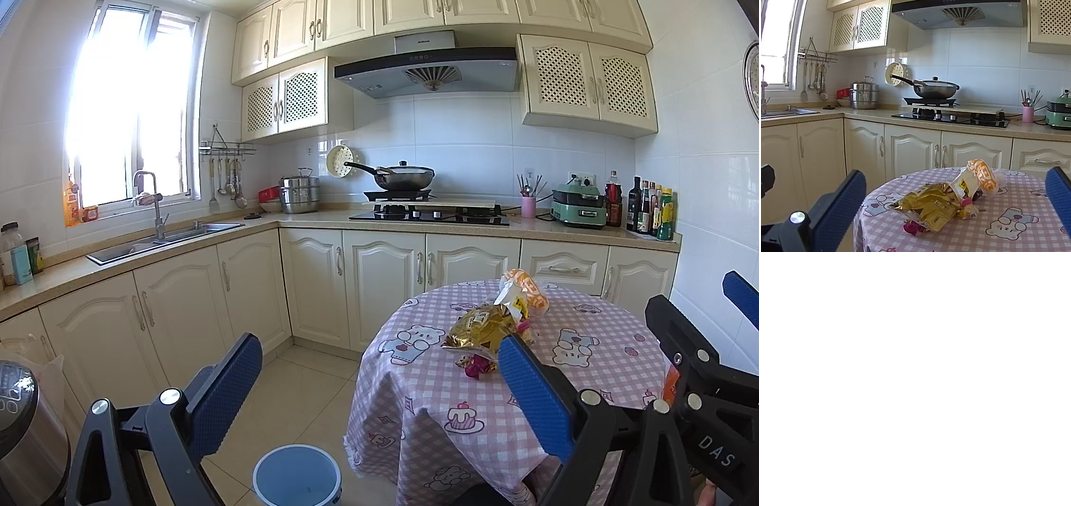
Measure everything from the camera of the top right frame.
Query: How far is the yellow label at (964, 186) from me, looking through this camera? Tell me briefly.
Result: Maybe 0.47m.
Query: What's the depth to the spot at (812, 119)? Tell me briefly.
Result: It's 1.39m away.
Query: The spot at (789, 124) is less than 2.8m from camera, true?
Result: yes
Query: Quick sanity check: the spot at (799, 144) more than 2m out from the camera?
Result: no
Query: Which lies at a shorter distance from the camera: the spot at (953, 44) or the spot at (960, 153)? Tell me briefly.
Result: The spot at (960, 153) is closer.
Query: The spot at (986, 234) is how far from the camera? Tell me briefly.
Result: It's roughly 0.38m from the lens.
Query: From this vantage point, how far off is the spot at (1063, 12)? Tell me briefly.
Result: Maybe 1.03m.
